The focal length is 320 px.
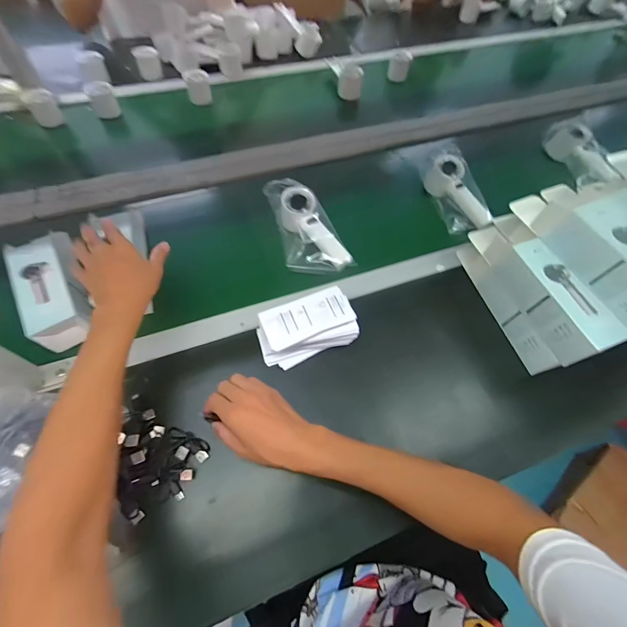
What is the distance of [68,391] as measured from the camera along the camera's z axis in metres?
0.298

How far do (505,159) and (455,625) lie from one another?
991mm

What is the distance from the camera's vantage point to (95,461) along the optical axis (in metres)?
0.278

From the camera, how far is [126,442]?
38.4cm

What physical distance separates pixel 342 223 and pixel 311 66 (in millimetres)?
545

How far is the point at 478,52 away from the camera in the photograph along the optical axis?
1339 millimetres

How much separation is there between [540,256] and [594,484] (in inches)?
38.18

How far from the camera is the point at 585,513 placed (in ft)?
3.065

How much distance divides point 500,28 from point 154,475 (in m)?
1.881

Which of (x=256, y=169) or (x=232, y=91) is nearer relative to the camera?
(x=256, y=169)

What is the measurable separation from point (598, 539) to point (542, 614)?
3.232ft

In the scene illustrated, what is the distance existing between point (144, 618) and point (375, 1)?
5.918ft

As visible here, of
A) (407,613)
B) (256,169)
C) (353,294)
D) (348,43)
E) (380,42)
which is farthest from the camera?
(380,42)

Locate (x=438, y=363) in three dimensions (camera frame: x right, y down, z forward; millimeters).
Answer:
(226, 90, 585)

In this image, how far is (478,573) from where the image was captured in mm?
434

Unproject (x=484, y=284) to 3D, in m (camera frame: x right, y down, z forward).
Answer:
(0.276, -0.047, 0.522)

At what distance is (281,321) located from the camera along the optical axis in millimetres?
432

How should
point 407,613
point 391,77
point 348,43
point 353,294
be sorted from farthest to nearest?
1. point 348,43
2. point 391,77
3. point 353,294
4. point 407,613

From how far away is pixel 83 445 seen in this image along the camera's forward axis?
0.277 meters

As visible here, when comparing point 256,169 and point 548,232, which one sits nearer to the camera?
point 548,232

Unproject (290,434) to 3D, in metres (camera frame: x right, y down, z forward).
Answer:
(-0.025, 0.133, 0.357)

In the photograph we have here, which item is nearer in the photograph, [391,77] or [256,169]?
[256,169]

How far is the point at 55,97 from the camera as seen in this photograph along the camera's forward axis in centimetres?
76.9
